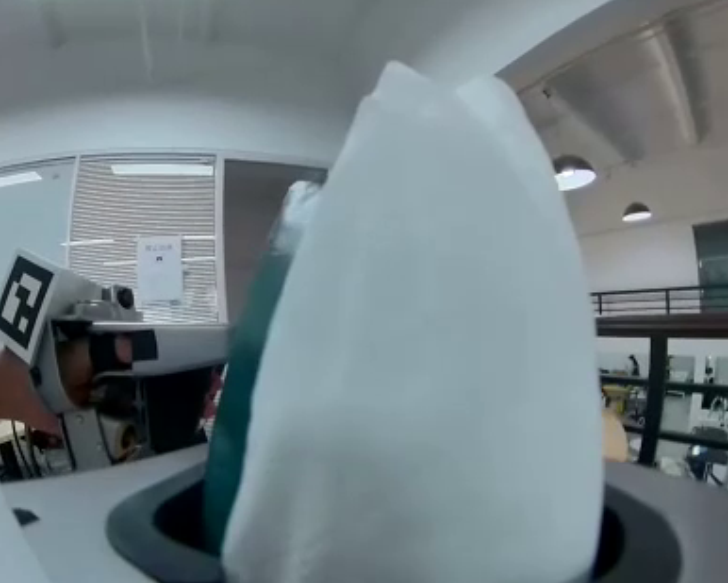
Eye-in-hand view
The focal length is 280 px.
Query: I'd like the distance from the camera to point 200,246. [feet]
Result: 4.4ft
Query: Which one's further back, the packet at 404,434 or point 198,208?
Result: point 198,208
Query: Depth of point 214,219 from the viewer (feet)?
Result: 4.5ft
